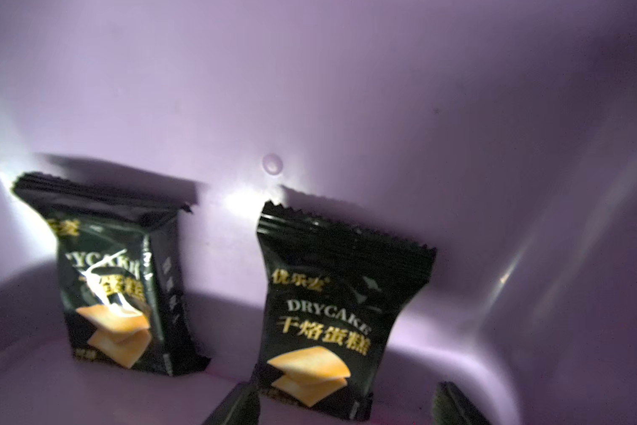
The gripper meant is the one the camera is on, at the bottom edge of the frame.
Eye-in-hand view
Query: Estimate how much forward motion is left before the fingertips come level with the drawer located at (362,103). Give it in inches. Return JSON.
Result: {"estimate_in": 1.5}
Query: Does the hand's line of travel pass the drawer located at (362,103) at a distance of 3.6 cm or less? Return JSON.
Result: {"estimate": false}
